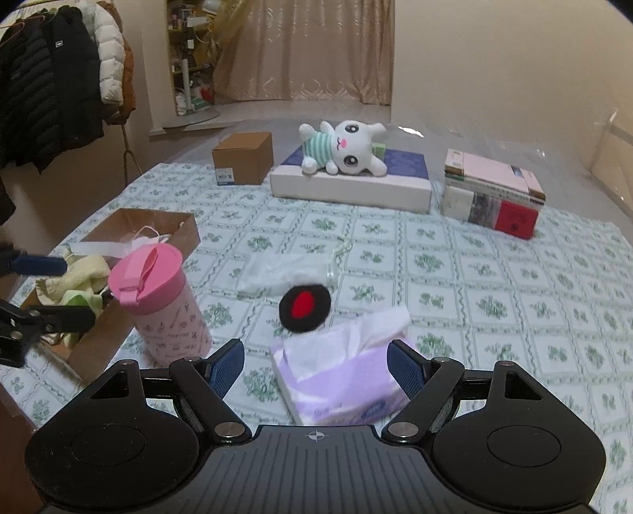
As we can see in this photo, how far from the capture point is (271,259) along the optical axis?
1.630ft

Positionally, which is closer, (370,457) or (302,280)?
(370,457)

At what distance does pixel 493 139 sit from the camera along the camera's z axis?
46.37 inches

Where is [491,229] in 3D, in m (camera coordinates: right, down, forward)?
(0.386, -0.097, 0.563)

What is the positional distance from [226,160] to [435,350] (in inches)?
25.36

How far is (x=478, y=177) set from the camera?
53.0 cm

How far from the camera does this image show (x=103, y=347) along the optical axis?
12.47 inches

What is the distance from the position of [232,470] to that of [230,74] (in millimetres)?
2554

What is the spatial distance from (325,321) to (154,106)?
6.305 ft

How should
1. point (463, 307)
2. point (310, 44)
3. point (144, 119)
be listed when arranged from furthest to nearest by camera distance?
point (310, 44) → point (144, 119) → point (463, 307)

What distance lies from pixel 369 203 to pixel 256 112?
4.587 feet

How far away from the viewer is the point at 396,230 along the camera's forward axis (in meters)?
0.553

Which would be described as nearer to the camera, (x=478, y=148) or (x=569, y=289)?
(x=569, y=289)

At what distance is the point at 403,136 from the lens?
107.9 cm

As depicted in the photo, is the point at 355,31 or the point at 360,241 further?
the point at 355,31

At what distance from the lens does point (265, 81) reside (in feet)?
6.293

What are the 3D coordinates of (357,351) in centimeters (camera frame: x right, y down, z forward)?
(3.9, 7.3, 27.0)

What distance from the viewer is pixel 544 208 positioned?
64.9 cm

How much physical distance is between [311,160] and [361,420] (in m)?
0.532

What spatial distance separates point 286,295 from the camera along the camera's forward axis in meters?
0.425

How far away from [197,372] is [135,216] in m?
0.583

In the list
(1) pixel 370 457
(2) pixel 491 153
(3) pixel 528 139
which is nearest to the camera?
(1) pixel 370 457

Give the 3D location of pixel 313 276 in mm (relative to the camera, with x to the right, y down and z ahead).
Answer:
(-3, 4, 447)
